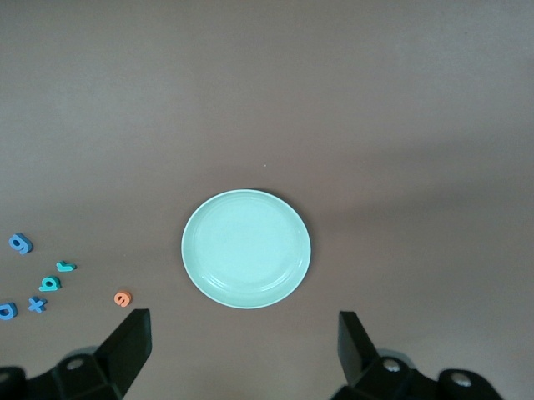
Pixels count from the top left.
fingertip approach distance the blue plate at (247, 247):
0.350 m
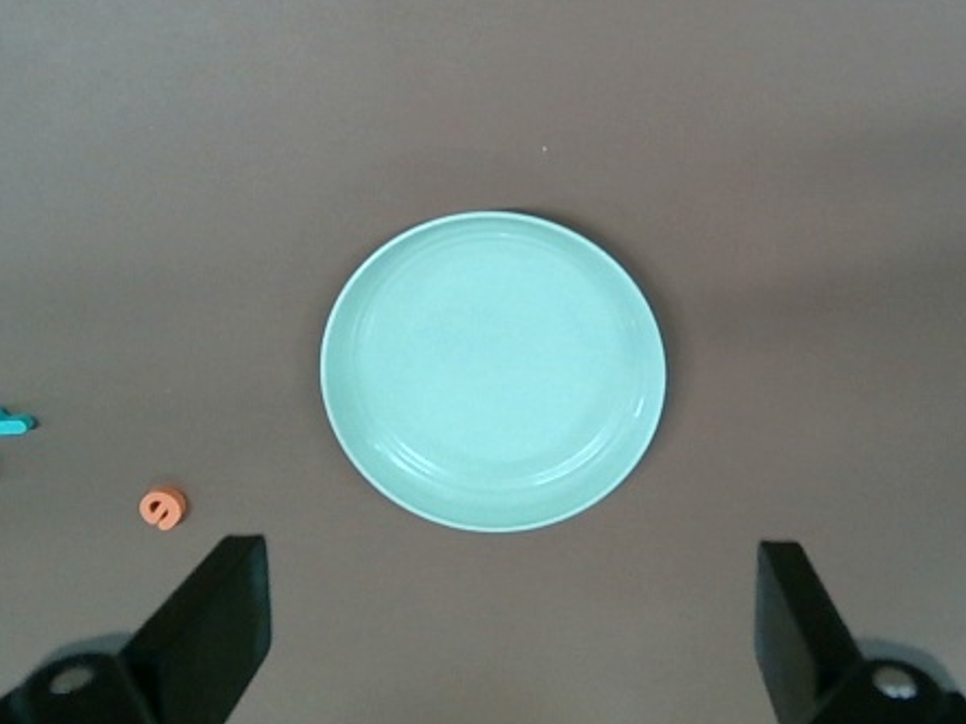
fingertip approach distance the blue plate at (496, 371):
0.341 m
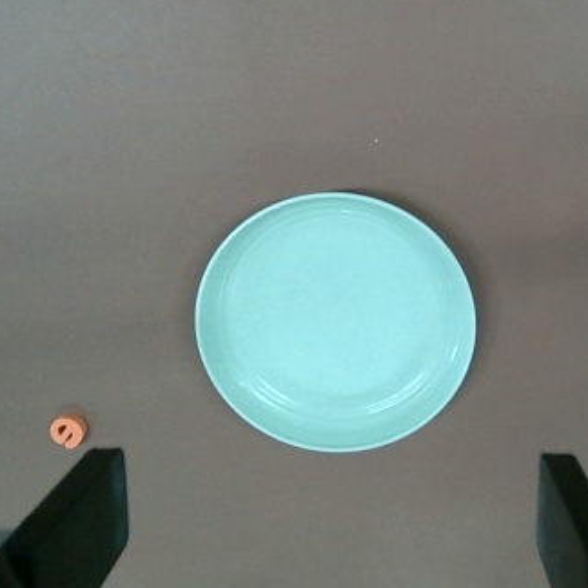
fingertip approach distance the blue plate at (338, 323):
0.350 m
